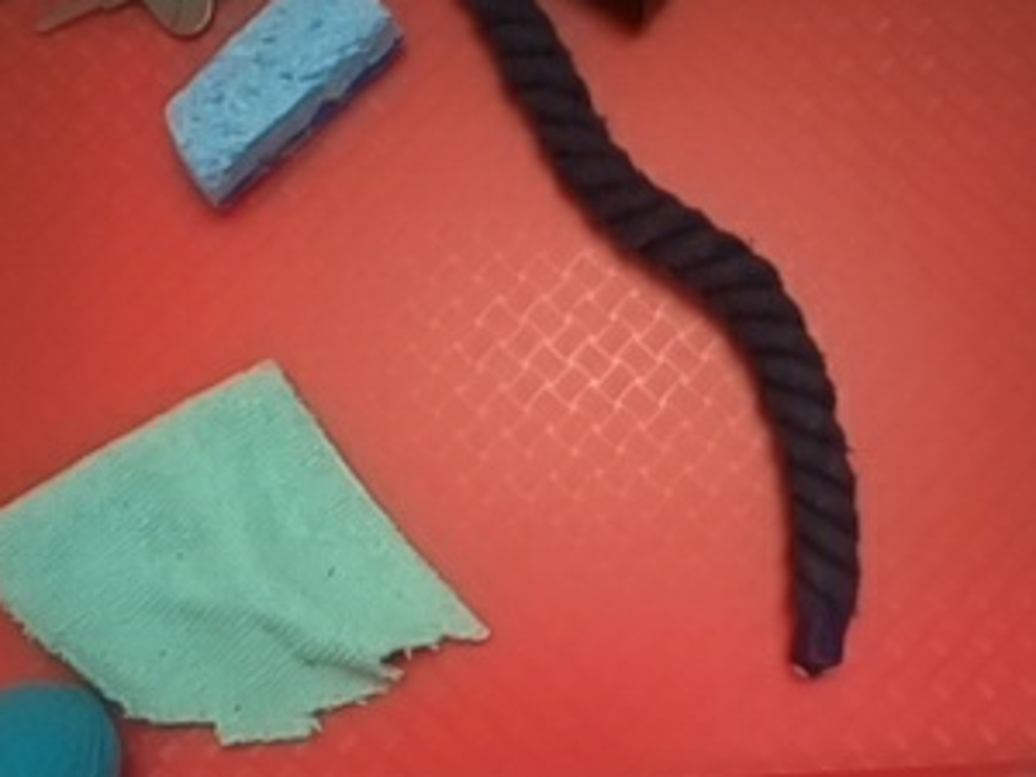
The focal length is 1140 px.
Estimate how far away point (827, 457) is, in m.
0.292
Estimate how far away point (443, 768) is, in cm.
29.3
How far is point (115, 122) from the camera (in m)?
0.305
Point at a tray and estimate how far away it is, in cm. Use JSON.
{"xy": [989, 56], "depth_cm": 30.9}
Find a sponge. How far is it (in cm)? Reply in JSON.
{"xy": [322, 39], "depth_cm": 29.5}
